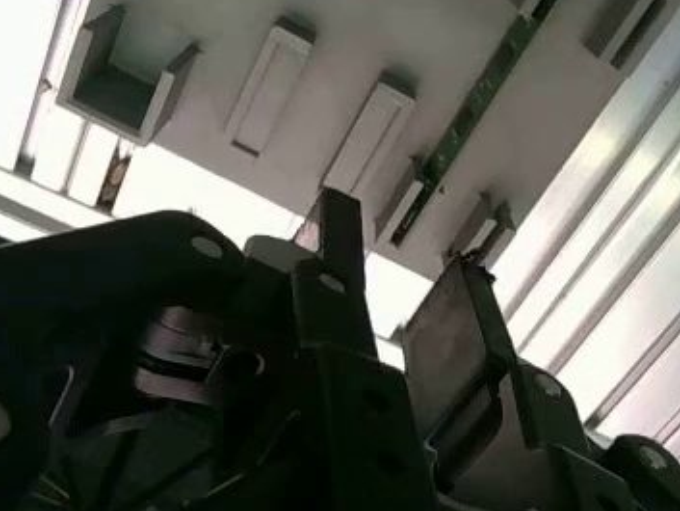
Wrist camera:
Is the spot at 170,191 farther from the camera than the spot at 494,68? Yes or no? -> Yes
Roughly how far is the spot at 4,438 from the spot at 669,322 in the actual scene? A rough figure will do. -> Estimated: 15 inches.
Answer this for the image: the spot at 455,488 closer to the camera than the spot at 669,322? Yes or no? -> Yes
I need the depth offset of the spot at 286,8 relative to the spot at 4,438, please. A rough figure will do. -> About 10 inches further away.
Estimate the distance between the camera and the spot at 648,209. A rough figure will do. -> Looks like 14 inches.
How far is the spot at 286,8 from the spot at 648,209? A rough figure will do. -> Just about 7 inches.
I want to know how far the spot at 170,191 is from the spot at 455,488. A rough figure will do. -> 11 inches or so.
